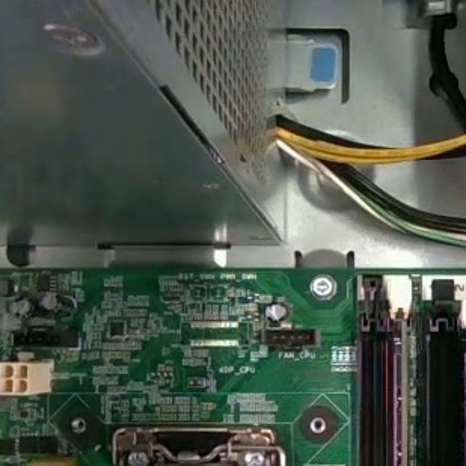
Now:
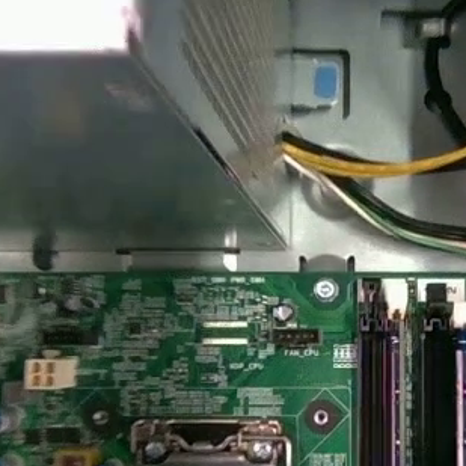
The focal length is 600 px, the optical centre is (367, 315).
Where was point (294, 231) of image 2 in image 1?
[289, 224]
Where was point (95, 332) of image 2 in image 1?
[74, 333]
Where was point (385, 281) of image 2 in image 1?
[387, 277]
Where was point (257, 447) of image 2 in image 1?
[248, 457]
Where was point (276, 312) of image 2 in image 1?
[269, 312]
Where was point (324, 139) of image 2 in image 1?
[322, 124]
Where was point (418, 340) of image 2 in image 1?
[423, 341]
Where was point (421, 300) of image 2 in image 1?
[426, 298]
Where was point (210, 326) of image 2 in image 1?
[198, 326]
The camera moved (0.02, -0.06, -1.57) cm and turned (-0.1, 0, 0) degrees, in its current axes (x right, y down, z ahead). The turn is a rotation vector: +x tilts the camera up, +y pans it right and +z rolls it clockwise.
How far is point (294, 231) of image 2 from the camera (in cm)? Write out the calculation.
Same point in image 1: (289, 224)
Lens distortion: small
Without the rotation = (289, 224) rotated by (0.1, 0, 0) degrees = (289, 223)
Parallax in y = 223 - 231 = -8 px, too small to triangulate
Depth ≈ 21.7 cm
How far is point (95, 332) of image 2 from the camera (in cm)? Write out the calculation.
Same point in image 1: (74, 333)
Lens distortion: small
Without the rotation = (74, 333) rotated by (0.1, 0, 0) degrees = (74, 332)
Parallax in x = 74 - 95 = -21 px
Pixels from centre = 74 - 367 = -293 px
Depth = (focal length × move right - pixels from centre × move ahead) / parallax = (600 × 0.02 - (-293) × (-1.57)) / (-21) = (12 - 460.01) / (-21) = -448.01 / (-21) = 21.3 cm
